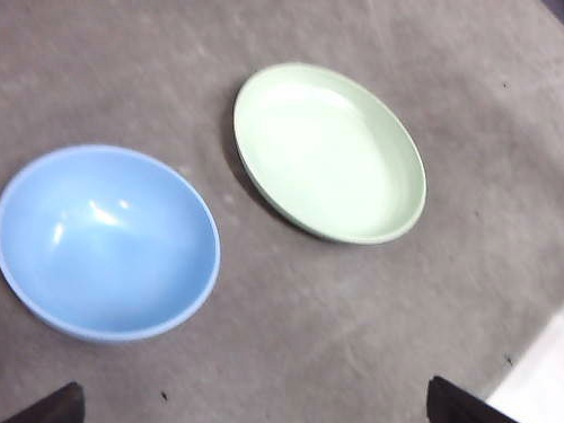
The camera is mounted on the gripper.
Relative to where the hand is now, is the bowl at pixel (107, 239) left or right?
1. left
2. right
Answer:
1. left
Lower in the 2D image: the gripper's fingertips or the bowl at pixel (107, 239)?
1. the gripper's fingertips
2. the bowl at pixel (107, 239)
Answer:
1. the gripper's fingertips
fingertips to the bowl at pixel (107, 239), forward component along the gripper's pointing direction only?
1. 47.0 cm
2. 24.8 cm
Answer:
2. 24.8 cm
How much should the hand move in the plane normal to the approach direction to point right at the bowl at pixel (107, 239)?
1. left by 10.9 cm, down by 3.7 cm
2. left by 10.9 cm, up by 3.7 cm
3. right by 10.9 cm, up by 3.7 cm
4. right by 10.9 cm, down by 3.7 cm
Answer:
1. left by 10.9 cm, down by 3.7 cm
